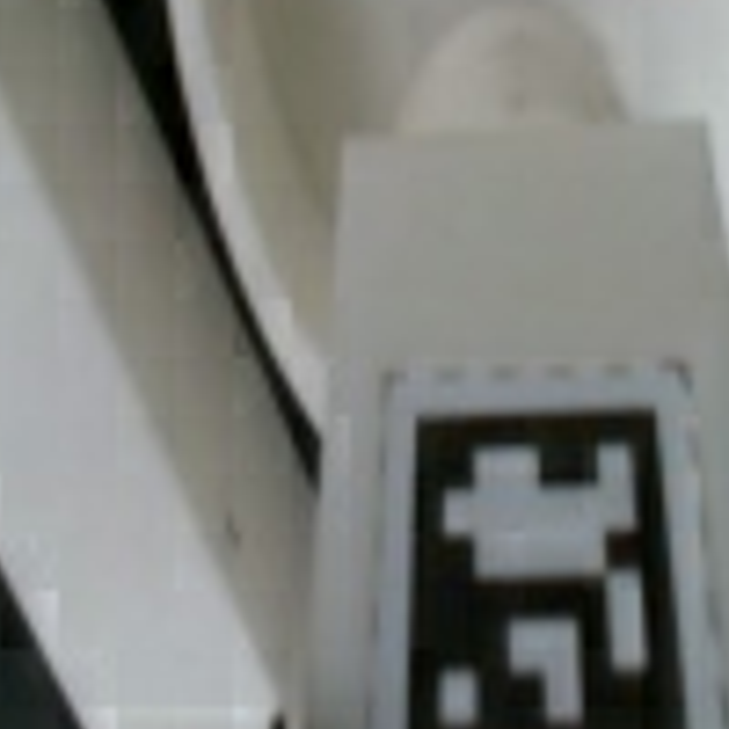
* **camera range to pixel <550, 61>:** 141 mm
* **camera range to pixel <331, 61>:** 147 mm
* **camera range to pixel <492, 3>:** 143 mm
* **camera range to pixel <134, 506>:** 135 mm
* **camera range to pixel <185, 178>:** 152 mm
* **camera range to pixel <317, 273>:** 149 mm
